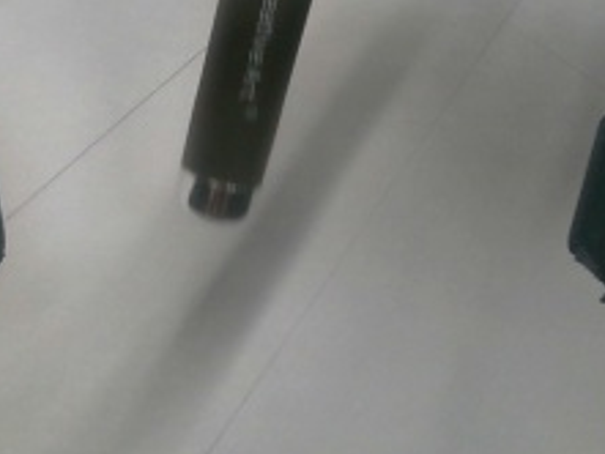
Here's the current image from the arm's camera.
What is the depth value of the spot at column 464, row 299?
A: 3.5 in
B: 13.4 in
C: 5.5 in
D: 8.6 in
D: 8.6 in
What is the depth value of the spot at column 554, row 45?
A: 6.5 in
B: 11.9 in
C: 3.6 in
B: 11.9 in
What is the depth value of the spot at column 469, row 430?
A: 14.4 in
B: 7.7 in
B: 7.7 in
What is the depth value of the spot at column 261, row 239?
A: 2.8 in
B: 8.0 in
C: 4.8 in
B: 8.0 in
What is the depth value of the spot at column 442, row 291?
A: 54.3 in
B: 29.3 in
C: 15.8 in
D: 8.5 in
D: 8.5 in
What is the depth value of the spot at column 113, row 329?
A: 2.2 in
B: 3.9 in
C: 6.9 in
C: 6.9 in
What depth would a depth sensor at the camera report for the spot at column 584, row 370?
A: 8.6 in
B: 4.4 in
A: 8.6 in
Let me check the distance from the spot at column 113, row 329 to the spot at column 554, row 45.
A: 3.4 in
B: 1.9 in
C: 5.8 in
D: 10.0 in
D: 10.0 in
